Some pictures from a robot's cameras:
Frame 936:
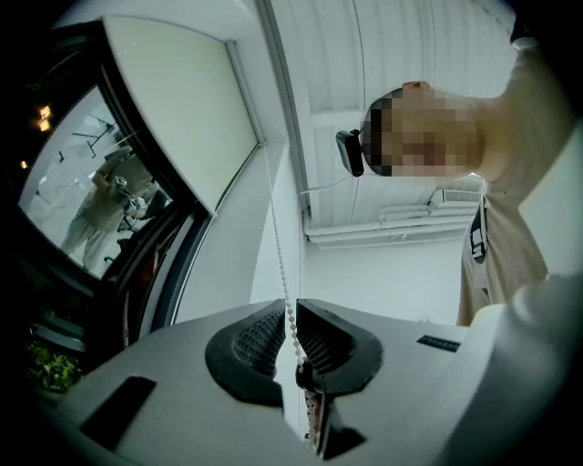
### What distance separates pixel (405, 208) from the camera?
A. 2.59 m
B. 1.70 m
B.

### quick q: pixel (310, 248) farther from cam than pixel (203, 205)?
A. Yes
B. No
A.

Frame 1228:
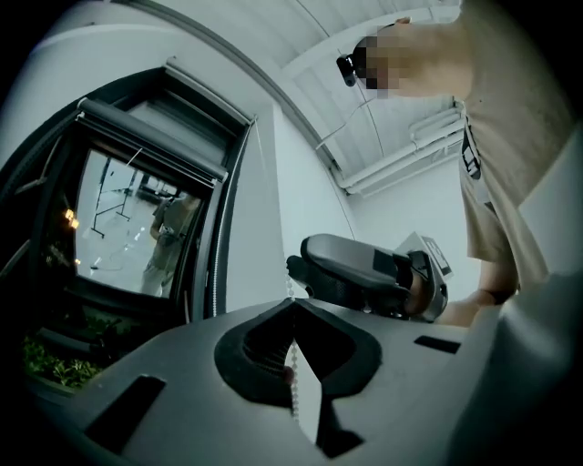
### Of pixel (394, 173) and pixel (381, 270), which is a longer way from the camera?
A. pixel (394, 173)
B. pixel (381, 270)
A.

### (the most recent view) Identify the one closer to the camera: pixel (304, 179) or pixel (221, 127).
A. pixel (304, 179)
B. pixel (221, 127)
A.

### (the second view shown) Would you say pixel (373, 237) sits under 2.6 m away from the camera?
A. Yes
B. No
A.

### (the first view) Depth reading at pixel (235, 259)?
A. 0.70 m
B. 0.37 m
B.

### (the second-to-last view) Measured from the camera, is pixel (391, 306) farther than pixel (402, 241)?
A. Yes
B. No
B.

